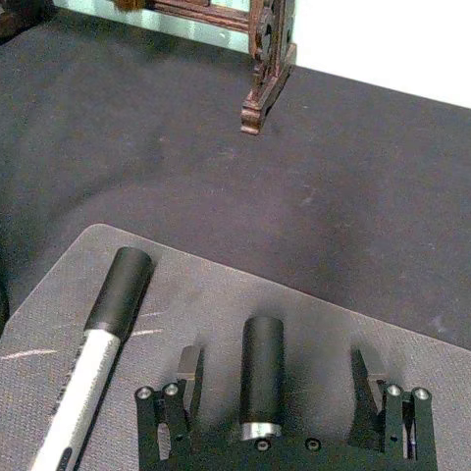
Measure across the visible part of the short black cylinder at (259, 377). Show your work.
Real size ≈ 1.8 cm
Edges: (240, 377), (282, 379)
Size in pixels = √((282 − 240)² + (379 − 377)²) = 42 px
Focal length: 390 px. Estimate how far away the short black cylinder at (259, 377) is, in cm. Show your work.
Distance = focal length × real size ÷ size in pixels = 390 × 1.8 ÷ 42 = 16.7 cm
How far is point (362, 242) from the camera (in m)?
0.230
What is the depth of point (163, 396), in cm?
13.9
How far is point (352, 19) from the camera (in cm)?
29.4
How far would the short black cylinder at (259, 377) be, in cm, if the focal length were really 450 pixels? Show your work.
Distance = focal length × real size ÷ size in pixels = 450 × 1.8 ÷ 42 = 19.3 cm
